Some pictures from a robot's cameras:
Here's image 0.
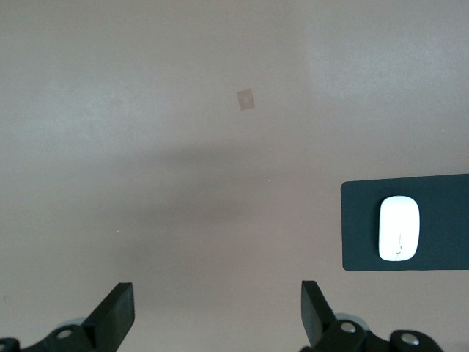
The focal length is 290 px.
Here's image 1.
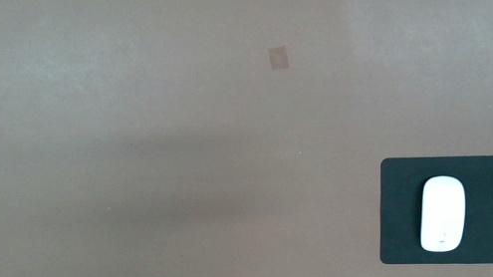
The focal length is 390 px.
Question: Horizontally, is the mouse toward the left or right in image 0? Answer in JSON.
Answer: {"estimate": "right"}

